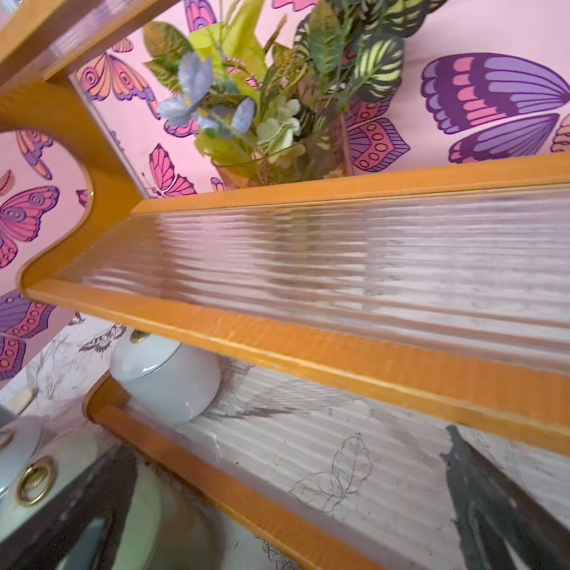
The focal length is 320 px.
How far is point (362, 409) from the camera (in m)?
0.273
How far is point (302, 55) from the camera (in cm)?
43.2
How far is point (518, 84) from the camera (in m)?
0.388
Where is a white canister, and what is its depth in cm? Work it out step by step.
Pixel: (167, 373)
Endpoints: (110, 363), (214, 397)
Size in pixels = √((214 - 110)² + (397 - 363)²) = 109 px
True size ≈ 9.5 cm
Distance = focal length · true size / size in pixels = 320 · 9.5 / 109 = 27.9 cm
